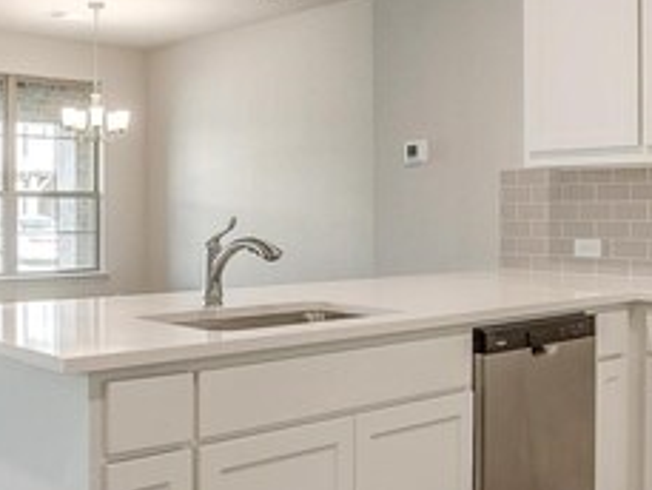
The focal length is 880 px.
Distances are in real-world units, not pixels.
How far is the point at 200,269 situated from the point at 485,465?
544cm

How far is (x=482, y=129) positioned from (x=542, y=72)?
655mm

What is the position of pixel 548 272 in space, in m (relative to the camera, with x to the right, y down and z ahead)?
(0.93, 0.11, 3.95)

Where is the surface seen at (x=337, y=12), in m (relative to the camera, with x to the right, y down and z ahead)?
(0.06, -1.73, 6.59)

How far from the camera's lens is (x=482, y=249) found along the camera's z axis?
4219 mm

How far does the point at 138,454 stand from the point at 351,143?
4.99 meters

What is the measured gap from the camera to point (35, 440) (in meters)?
1.78

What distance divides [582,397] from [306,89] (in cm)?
439

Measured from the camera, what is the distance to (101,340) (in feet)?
5.82

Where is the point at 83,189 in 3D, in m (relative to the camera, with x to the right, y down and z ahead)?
(-2.24, -0.51, 7.86)

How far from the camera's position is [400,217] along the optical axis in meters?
4.58

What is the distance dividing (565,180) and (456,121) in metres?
0.64

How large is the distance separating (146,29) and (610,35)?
478 centimetres

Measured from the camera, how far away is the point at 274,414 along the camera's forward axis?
195 centimetres

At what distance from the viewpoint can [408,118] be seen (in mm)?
4516

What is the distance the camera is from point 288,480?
1992 millimetres

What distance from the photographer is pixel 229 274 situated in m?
7.39

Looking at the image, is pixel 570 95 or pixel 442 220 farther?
pixel 442 220

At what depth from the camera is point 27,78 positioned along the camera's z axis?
730 cm
